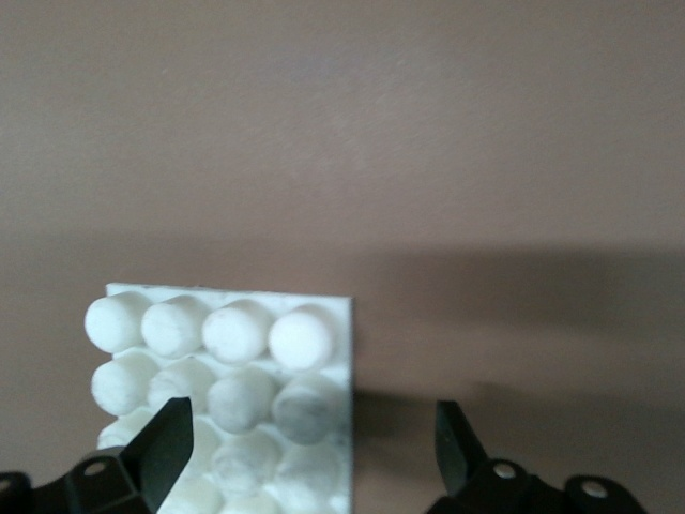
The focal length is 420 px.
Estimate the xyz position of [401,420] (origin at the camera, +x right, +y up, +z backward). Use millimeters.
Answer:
(25, -71, -182)

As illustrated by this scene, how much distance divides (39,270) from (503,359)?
0.240 metres

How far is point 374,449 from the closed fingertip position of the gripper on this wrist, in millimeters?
43

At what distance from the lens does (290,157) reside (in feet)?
0.589

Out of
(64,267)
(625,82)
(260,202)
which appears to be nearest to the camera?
(625,82)

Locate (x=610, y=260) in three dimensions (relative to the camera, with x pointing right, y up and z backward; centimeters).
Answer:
(9.9, -0.1, -15.3)

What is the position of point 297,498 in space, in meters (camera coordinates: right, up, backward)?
(-0.020, -0.099, -0.170)

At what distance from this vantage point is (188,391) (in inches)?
7.03

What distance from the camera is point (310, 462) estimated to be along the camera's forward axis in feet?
0.569

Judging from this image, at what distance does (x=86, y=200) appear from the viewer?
0.688ft

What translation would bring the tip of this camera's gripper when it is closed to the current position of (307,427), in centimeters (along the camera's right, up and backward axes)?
(-0.5, -1.0, -0.6)

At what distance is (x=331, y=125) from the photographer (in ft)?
0.569

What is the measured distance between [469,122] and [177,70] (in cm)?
13.2

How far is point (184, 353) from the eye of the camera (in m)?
0.185

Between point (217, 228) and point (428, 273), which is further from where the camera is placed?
point (217, 228)

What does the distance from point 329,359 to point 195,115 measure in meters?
0.125

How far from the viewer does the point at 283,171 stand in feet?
0.594

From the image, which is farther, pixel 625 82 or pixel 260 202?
pixel 260 202

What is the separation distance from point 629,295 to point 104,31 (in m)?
0.255

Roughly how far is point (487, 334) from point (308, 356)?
73 millimetres

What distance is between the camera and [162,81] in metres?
0.190

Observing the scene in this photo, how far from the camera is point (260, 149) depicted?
0.182m

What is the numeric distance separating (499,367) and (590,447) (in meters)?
0.046

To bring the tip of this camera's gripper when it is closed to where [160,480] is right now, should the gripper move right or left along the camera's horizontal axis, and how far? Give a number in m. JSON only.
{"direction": "left", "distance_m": 0.045}

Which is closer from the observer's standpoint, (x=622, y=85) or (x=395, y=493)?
(x=622, y=85)

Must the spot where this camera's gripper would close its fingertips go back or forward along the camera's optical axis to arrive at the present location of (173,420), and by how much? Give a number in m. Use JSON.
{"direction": "back", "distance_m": 0.029}

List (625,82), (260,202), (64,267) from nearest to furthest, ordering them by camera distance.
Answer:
(625,82), (260,202), (64,267)
